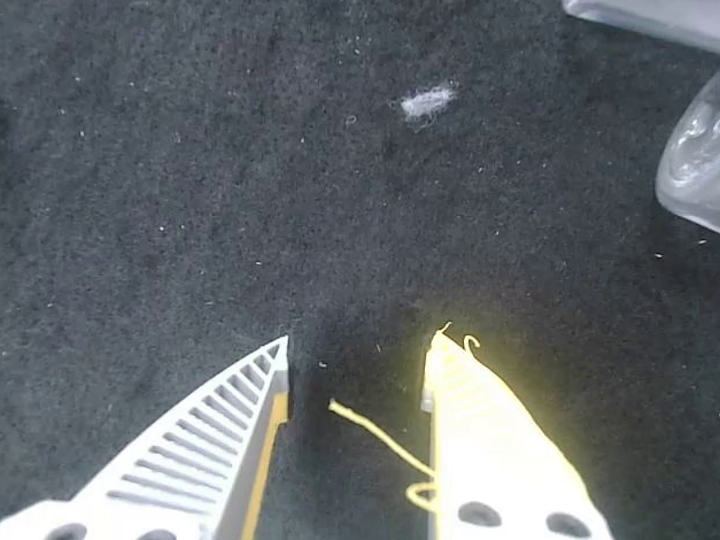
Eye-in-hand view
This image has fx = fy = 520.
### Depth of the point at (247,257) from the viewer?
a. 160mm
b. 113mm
a

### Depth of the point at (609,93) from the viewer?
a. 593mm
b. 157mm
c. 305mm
b

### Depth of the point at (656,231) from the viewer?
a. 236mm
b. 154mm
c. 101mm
b

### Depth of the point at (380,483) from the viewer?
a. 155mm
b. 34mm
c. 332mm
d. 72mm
a

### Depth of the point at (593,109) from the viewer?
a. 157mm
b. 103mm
a

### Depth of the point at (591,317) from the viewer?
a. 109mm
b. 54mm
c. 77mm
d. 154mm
d

